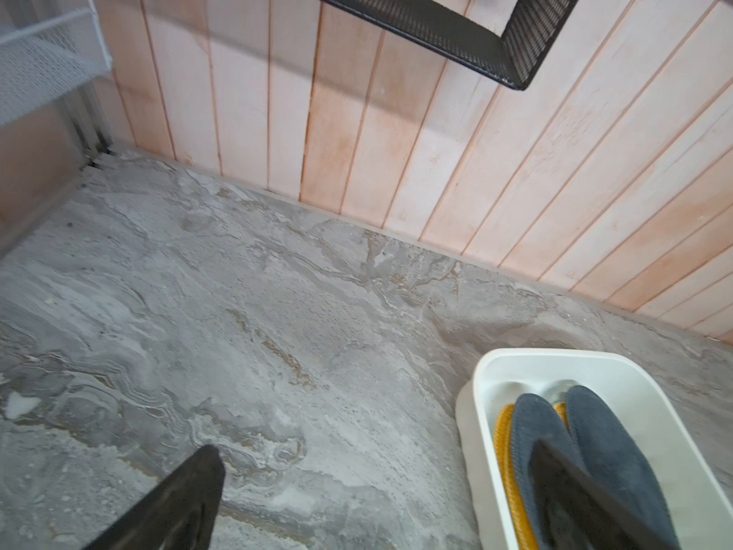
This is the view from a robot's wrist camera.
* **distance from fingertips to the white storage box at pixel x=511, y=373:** 11.5 in.
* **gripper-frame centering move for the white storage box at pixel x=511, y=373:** Right 5.9 in and down 6.0 in.
